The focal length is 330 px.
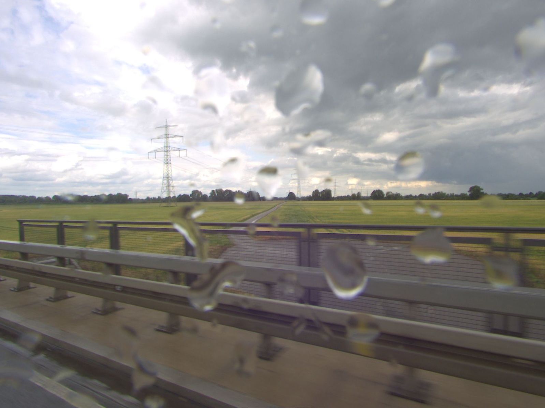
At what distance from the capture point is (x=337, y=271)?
90.7 feet

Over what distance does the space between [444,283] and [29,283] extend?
2407 centimetres

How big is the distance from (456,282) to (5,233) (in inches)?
2405

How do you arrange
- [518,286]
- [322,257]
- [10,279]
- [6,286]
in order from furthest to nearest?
[518,286], [10,279], [6,286], [322,257]

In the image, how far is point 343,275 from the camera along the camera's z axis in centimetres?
2614

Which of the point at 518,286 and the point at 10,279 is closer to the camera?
the point at 10,279

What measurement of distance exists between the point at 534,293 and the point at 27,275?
25001 mm

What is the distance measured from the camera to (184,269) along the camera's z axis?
25.8m

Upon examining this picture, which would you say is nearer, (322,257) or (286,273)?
(322,257)

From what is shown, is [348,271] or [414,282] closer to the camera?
[414,282]

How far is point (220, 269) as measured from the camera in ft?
89.3

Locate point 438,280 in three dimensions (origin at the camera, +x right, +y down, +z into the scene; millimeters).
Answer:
(12021, 5329, 24048)

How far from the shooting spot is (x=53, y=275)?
490cm

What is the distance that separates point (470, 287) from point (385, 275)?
5.81 metres

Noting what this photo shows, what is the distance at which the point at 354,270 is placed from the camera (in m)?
27.9

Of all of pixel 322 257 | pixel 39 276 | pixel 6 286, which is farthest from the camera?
pixel 6 286

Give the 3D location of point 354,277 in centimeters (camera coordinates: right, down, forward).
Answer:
(635, 544, 2570)

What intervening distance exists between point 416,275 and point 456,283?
10.3 ft

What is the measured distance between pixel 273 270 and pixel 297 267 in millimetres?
2780

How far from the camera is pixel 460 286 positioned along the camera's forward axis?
73.5ft

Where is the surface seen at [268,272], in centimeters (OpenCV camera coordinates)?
(-29, 524, 2667)

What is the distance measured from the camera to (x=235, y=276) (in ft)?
81.8

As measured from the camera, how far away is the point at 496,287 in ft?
71.1
